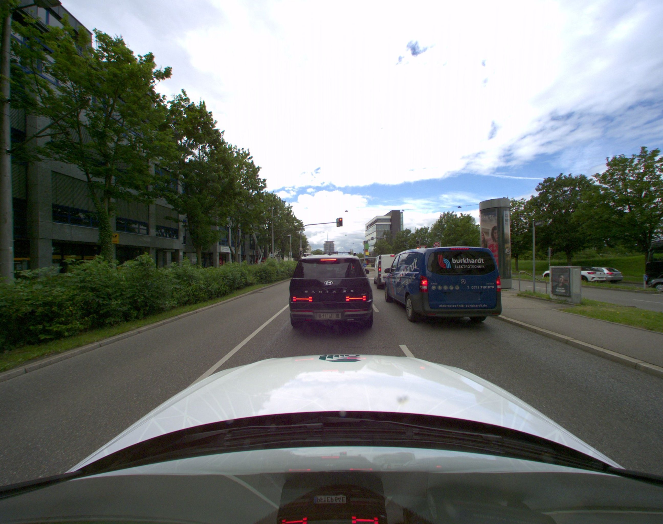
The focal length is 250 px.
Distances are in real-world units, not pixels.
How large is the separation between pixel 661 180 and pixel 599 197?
4294 millimetres

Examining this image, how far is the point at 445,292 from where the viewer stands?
5.55 m

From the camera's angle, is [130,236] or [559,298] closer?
[559,298]

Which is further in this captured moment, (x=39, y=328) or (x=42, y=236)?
(x=42, y=236)

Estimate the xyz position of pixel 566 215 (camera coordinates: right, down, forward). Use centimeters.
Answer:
(2852, -552, 3068)

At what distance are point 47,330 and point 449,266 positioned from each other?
8363 mm

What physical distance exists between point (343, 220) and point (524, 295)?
20370 mm

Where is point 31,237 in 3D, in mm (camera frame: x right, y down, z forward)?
(-15748, -1197, 12839)

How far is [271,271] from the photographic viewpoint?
18194 millimetres

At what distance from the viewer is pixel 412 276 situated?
6093mm

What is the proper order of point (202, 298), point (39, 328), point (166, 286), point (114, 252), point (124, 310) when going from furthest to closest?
point (114, 252) → point (202, 298) → point (166, 286) → point (124, 310) → point (39, 328)

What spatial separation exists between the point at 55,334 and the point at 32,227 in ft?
43.2

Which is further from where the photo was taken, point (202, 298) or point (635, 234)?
point (635, 234)

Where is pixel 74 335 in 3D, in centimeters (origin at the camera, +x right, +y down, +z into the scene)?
(-556, 158, 528)

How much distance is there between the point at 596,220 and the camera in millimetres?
23696

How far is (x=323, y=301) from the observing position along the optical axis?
5.04 meters

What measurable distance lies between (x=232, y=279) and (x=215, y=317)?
549cm

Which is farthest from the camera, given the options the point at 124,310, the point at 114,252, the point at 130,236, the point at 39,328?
the point at 130,236

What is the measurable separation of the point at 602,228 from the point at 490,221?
22.8m

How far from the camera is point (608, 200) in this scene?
24.5 metres

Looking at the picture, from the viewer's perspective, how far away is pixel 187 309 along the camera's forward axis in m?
8.44

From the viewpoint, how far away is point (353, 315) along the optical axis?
16.3 feet

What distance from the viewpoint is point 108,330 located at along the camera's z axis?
5856 millimetres
